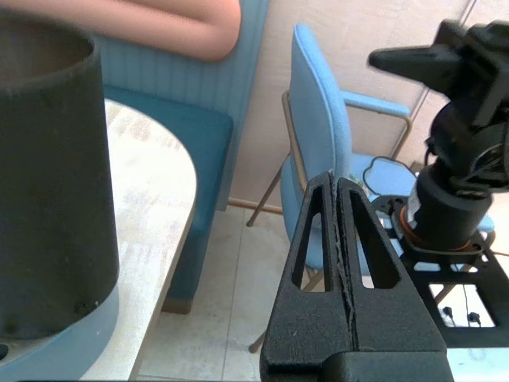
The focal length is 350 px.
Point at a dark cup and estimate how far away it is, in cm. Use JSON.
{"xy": [27, 189], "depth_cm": 11.1}
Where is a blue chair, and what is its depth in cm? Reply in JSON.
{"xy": [325, 135], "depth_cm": 61.8}
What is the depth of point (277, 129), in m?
1.25
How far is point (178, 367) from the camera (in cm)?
92.7
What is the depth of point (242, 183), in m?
1.39
